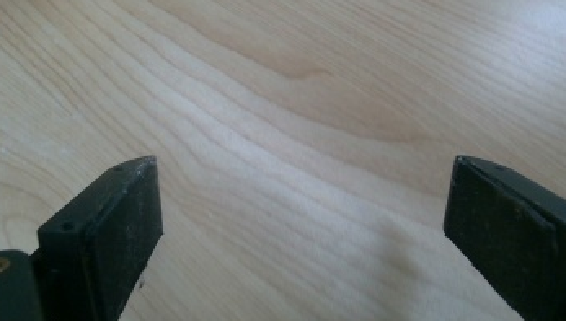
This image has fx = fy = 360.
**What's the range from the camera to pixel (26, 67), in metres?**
around 0.161m

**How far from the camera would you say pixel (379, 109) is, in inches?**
around 5.8in

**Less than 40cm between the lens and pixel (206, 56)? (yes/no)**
yes

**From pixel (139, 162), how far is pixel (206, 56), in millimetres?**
around 84mm

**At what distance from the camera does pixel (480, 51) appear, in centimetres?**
around 15.9cm

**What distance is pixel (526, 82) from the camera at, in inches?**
around 6.0in

